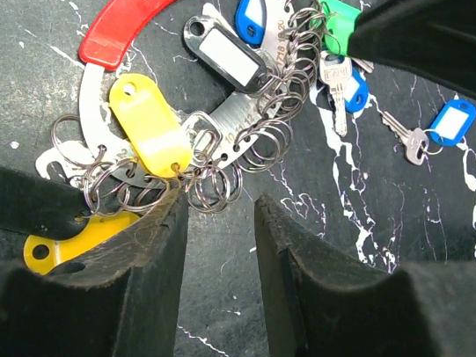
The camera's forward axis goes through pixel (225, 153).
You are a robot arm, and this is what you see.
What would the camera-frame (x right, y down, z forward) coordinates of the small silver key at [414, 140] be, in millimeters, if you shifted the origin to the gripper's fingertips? (136, -27, 118)
